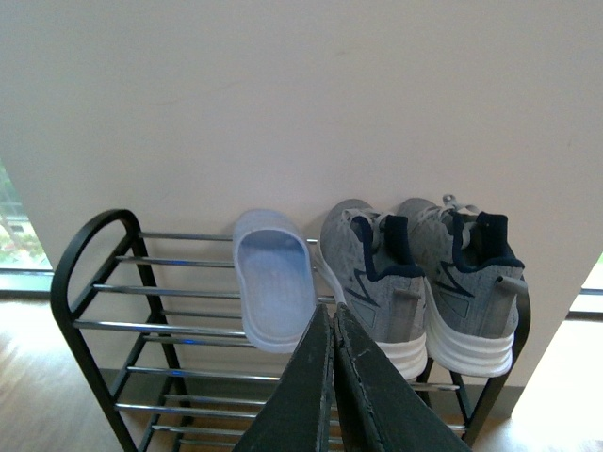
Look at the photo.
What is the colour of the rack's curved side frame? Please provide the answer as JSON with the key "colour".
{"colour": "black"}
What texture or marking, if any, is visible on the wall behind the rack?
The wall appears plain and smooth, with no obvious pattern.
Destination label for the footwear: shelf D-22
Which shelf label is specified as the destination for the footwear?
Shelf D-22
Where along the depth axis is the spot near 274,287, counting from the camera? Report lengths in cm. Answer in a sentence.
Its depth is about 44.2 cm.
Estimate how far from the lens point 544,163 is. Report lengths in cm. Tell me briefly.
About 51.9 cm.
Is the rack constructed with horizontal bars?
Yes, the rack has several horizontal bars.
